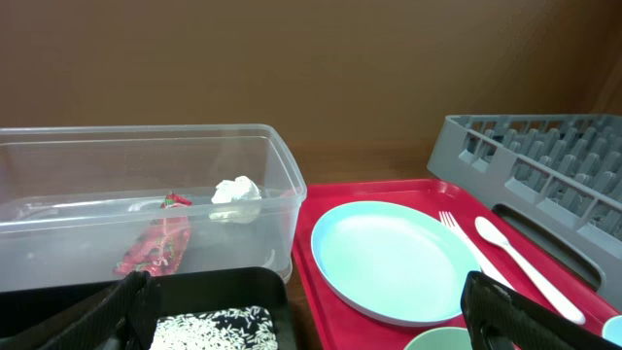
How much more forward travel do the fingers need to be level with the light-blue plate at [394, 262]? Report lengths in m. Digits only.
0.206
How far forward must the end effector still travel before its fingertips draw even with the red wrapper at [154, 256]? Report lengths in m. Digits only.
0.129
I need to center on the red wrapper at [154, 256]. Shift left or right?
left
